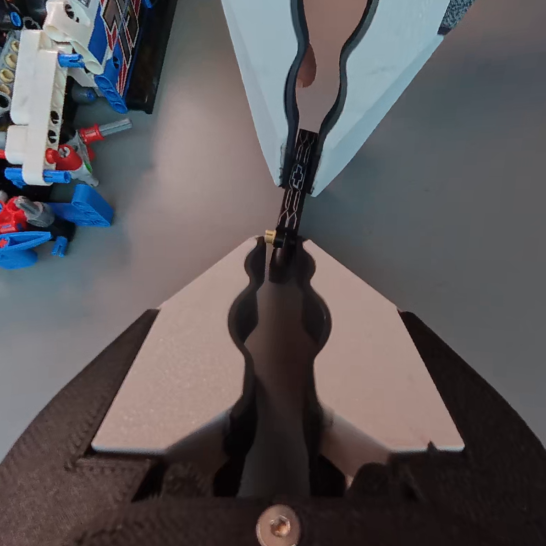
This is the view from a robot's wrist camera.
Input: Does the gap between the lens and the spot at pixel (7, 426) exceed 10 inches?
Output: no
Input: what is distance of the spot at pixel (361, 493) to the camera
Output: 2.2 inches
Input: Looking from the camera, how much further away is the spot at pixel (160, 182) than the spot at pixel (363, 376)?
Output: 4.0 inches
Input: Compared with the spot at pixel (267, 389), is the spot at pixel (228, 215) farther from the camera?
Output: yes
